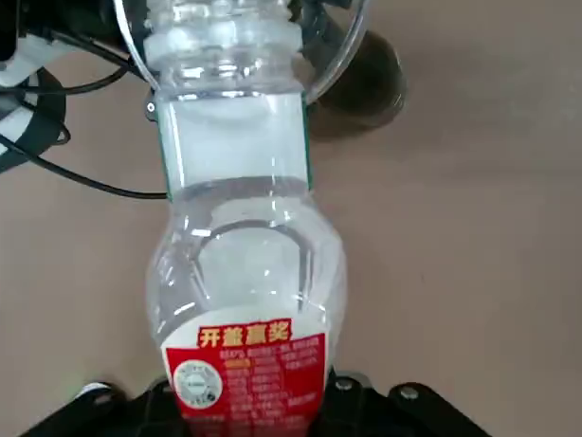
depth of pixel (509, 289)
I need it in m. 0.460 meters
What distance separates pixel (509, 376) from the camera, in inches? 18.7 inches
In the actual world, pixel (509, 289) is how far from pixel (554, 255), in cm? 6.5 centimeters
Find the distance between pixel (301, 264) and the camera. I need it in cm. 9.2 centimeters
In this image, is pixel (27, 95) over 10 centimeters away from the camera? yes
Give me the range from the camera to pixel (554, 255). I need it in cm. 43.8 centimeters
